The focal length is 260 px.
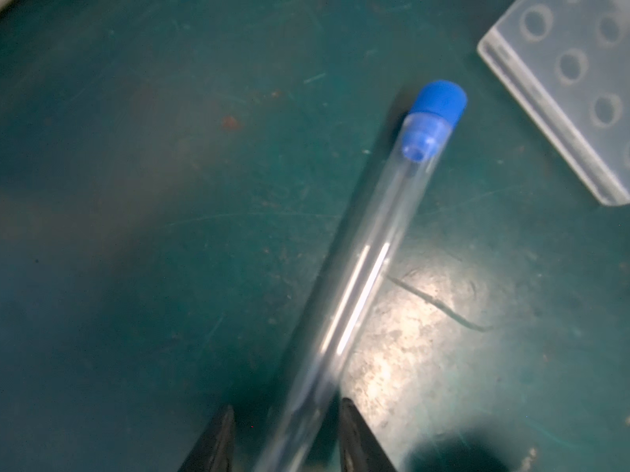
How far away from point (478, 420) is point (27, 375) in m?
0.162

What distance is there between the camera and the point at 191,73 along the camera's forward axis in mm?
92

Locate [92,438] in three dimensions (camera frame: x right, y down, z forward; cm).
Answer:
(-7.8, 6.6, 7.9)

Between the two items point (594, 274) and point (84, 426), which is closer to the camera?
point (84, 426)

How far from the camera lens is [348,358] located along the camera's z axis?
0.308 ft

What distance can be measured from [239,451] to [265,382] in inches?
0.99

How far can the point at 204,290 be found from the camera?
88 millimetres

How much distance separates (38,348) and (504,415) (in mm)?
168

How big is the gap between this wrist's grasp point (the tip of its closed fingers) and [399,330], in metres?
0.050

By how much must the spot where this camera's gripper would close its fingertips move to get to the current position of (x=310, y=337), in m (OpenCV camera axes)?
(0.010, -0.025, 0.004)

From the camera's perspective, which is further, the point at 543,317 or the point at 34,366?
the point at 543,317

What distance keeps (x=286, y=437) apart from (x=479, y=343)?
7.6 cm

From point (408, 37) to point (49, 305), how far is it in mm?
153

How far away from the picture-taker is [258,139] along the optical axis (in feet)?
0.308

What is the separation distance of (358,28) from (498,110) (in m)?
0.057

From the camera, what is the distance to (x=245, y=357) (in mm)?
89

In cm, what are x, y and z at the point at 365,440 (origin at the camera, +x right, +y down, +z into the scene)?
(1.4, 5.4, 7.3)

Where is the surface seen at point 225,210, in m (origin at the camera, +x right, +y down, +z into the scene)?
(-0.032, -0.008, 0.091)

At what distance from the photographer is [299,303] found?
0.303 ft

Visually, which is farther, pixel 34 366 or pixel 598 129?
pixel 598 129

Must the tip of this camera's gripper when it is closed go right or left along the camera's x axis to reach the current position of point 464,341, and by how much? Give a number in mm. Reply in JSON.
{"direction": "right", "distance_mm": 65}

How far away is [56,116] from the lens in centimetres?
8.4

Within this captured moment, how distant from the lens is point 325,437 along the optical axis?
0.090 m

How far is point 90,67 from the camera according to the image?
87 millimetres
